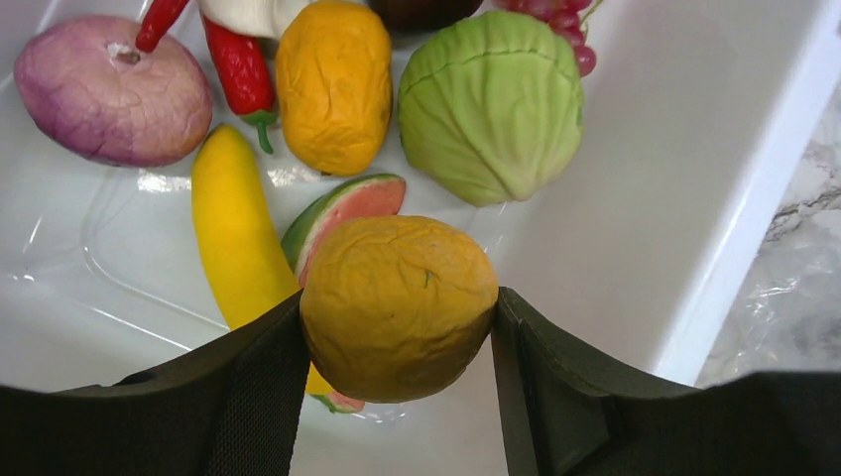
the orange width (real) - 0.053 m.
